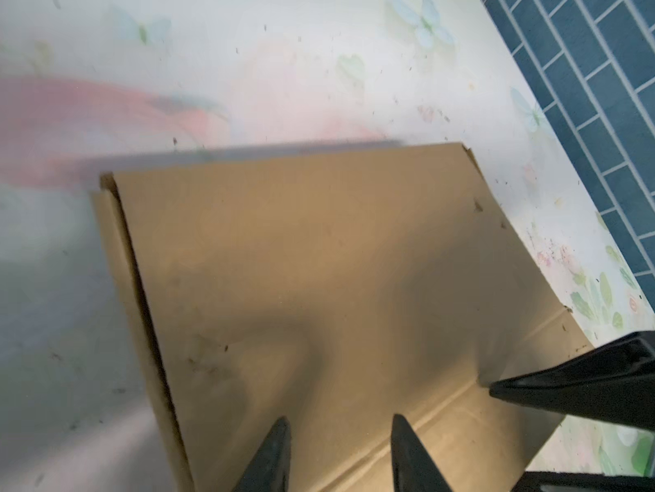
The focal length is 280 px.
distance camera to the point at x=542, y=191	412 millimetres
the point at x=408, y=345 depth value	152 millimetres
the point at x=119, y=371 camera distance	153 millimetres
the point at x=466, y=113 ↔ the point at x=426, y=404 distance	380 millimetres
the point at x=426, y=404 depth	140 millimetres
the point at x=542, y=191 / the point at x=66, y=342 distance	550 millimetres
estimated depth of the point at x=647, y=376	99 millimetres
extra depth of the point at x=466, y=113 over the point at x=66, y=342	241 millimetres
